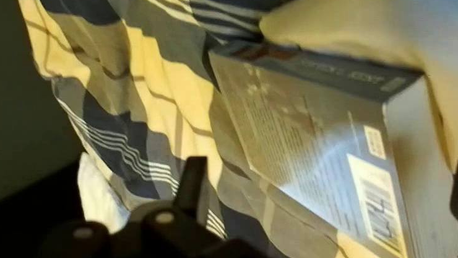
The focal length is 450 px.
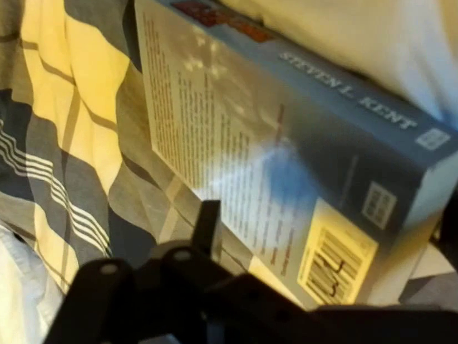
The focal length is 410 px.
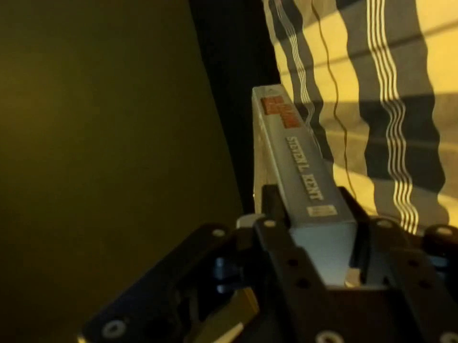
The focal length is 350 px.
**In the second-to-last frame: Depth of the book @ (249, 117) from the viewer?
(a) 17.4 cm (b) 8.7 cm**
a

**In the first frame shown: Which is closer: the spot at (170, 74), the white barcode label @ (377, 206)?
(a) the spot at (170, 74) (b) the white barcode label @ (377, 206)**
b

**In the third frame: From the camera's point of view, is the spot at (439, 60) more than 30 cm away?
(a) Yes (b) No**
a

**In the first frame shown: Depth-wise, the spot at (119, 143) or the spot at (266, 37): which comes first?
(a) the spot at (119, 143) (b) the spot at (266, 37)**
b

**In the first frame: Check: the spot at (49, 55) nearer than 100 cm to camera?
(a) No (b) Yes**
b

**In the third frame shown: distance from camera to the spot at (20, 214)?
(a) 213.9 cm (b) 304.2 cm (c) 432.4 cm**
a

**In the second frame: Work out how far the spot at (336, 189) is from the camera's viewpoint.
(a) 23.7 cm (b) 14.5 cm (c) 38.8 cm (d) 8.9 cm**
b

